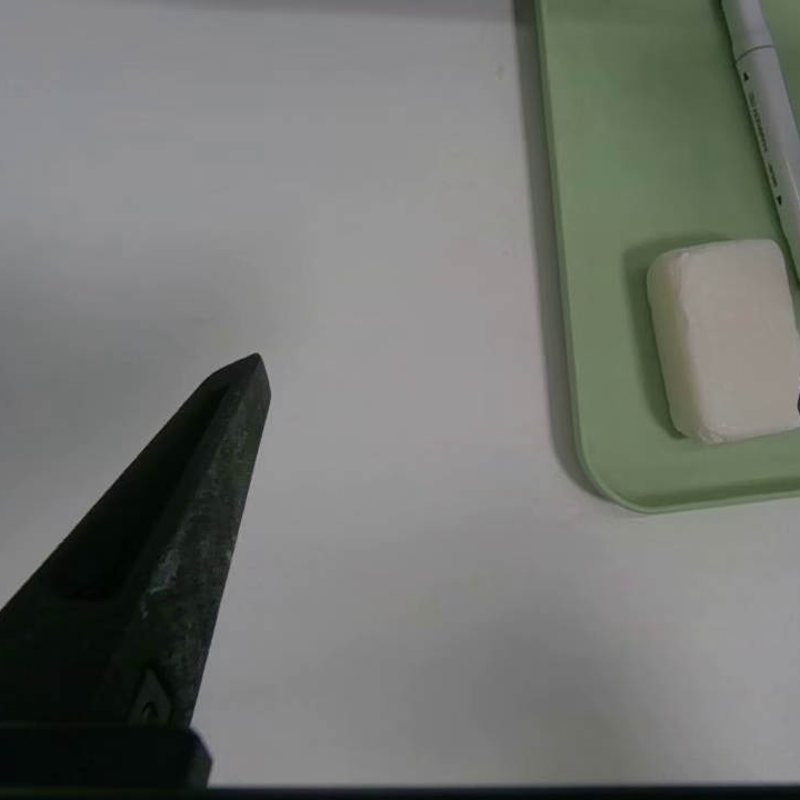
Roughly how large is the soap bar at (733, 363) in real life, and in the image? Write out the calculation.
Physical span ≈ 8.4 cm
Opposite edges: (709, 245), (748, 437)
Span in pixels = sqrt((748 - 709)^2 + (437 - 245)^2) = 196 px
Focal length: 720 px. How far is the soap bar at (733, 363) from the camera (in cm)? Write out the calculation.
Depth = focal length * physical span / span in pixels = 720 * 8.4 / 196 = 30.9 cm
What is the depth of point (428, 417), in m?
0.298
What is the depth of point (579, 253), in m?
0.319
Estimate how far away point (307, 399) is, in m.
0.286
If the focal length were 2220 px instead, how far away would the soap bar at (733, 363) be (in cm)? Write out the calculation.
Depth = focal length * physical span / span in pixels = 2220 * 8.4 / 196 = 95.1 cm
